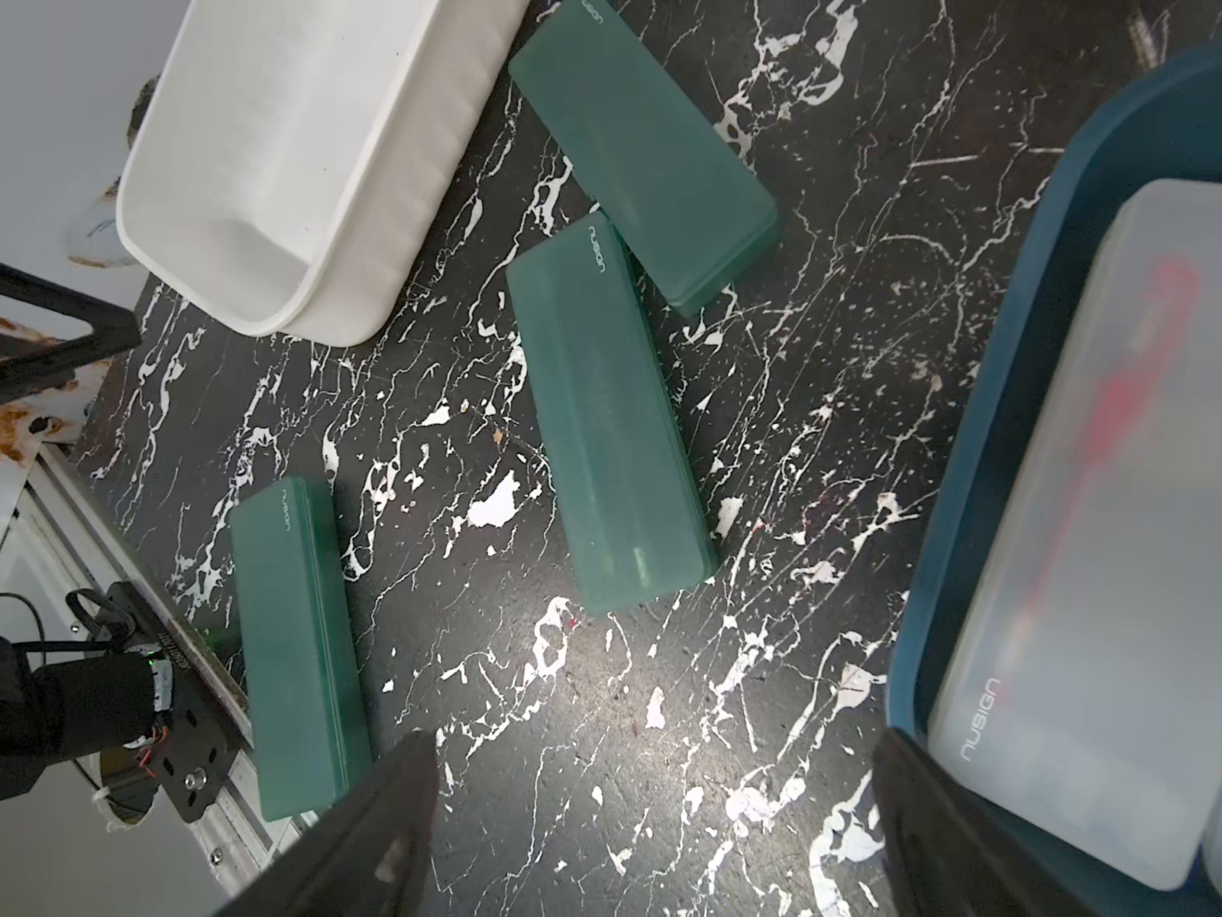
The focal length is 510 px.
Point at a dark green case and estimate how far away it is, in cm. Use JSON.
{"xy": [308, 720], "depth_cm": 31.8}
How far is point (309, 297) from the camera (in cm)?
29.4
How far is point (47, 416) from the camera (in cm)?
51.6
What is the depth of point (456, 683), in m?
0.313
